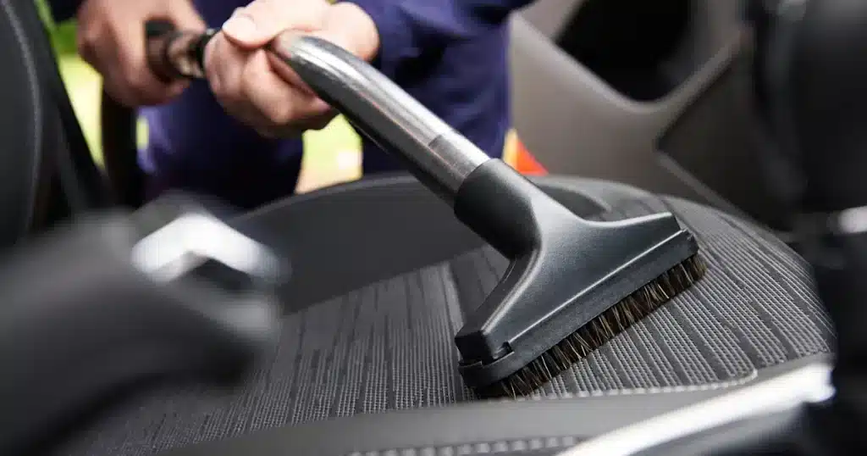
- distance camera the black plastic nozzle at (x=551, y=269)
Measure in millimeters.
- About 578mm
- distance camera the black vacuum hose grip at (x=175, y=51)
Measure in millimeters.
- About 915mm
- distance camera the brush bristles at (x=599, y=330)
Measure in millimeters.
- About 573mm
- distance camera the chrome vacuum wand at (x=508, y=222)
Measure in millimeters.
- About 611mm
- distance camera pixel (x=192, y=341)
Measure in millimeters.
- About 387mm
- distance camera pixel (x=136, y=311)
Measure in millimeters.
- About 377mm
